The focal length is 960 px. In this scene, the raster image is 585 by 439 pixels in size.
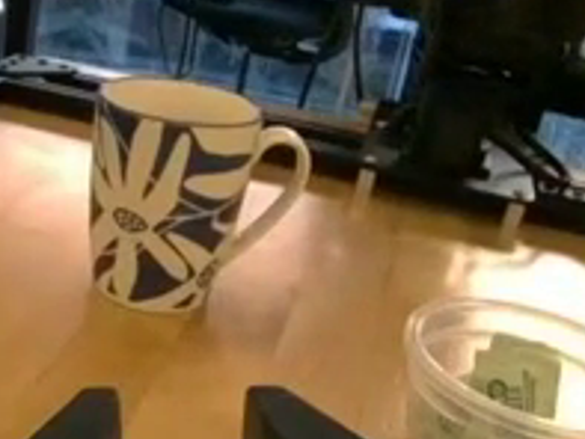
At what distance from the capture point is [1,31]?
271.2 centimetres

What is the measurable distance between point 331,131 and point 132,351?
1.274 ft

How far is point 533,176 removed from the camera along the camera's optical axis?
0.793 meters

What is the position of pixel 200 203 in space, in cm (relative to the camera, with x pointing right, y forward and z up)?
(-4.7, 48.5, 0.8)

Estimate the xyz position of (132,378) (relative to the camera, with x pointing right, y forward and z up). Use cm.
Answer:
(-7.6, 45.1, -7.5)

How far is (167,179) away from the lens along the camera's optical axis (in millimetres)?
474

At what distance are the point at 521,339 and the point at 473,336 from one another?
0.86 inches

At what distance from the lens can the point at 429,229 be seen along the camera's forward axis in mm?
720

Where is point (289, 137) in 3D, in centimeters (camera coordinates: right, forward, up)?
(-0.4, 52.4, 4.3)

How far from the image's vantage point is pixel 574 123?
1.031m

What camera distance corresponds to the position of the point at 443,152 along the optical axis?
2.498 feet

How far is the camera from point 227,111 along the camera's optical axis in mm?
518

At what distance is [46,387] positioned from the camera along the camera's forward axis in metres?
0.425

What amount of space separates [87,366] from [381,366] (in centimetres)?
15.6

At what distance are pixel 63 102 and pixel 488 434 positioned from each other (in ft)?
1.690

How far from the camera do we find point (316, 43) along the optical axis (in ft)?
9.689
